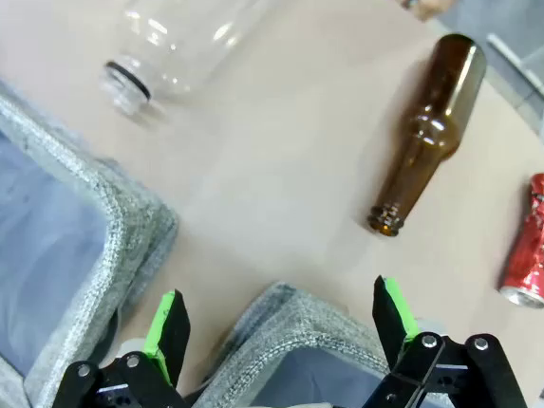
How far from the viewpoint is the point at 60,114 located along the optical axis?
0.242 metres

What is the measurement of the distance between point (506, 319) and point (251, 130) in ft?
0.995

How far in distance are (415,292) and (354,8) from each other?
0.872 feet

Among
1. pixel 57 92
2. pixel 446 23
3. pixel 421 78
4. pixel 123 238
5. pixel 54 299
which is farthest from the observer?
pixel 446 23

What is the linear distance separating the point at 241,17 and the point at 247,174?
0.465 feet

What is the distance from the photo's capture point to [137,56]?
0.840 ft

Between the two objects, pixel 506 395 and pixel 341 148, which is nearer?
pixel 506 395

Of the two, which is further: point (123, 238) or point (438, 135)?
point (438, 135)

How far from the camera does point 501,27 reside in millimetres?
1405

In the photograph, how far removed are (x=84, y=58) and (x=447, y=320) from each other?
39.1 centimetres

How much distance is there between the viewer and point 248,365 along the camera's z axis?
143 millimetres

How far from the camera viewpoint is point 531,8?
1417 millimetres

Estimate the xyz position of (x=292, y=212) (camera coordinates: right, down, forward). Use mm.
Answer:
(16, 6, 258)

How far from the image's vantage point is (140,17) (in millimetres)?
260

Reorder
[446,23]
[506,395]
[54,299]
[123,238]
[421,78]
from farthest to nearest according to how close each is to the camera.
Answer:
[446,23] → [421,78] → [54,299] → [123,238] → [506,395]

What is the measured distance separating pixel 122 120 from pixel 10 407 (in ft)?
0.852

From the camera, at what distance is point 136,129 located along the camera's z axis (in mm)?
249

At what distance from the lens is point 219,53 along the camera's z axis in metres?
0.265

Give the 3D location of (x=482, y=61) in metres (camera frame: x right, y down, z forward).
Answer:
(0.186, -0.127, 0.248)

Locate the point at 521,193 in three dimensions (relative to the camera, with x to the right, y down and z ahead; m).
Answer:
(0.259, -0.013, 0.294)

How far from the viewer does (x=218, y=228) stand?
0.250 m

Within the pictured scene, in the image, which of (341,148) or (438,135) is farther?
(341,148)

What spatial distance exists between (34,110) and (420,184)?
317 millimetres
